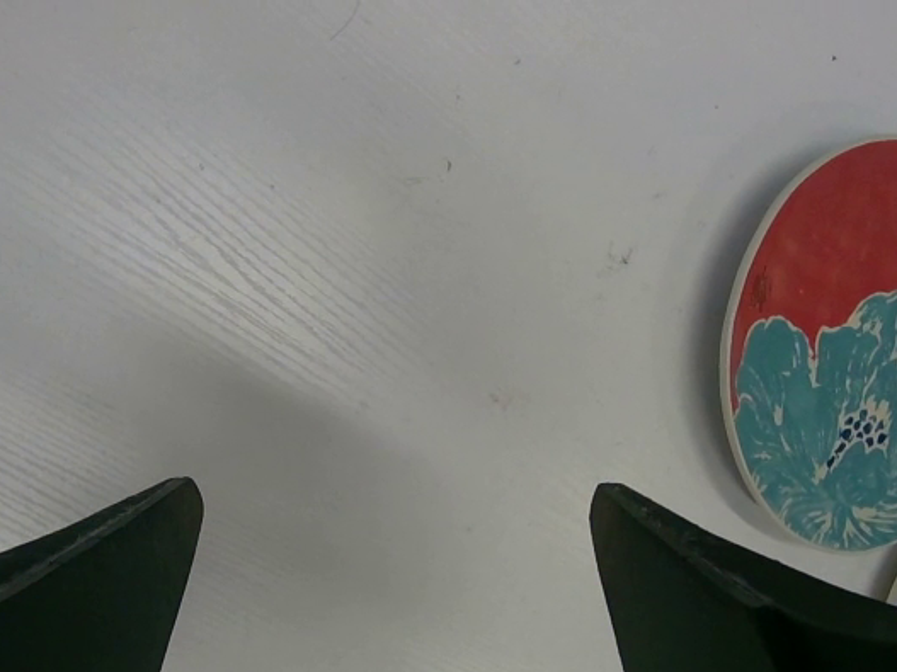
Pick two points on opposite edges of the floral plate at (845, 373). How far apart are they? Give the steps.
True size ≈ 20.4 cm
Edges: (845, 150), (845, 550)
Apparent size = 550 − 150 = 400 px
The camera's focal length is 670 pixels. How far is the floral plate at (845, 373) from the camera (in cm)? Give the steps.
Distance from the camera = focal length × true size ÷ apparent size = 670 × 20.4 ÷ 400 = 34.2 cm
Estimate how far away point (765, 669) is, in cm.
7.6
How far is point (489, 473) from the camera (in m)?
0.297
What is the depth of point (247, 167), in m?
0.247
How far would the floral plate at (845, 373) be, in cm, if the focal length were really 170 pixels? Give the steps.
Distance from the camera = focal length × true size ÷ apparent size = 170 × 20.4 ÷ 400 = 8.7 cm
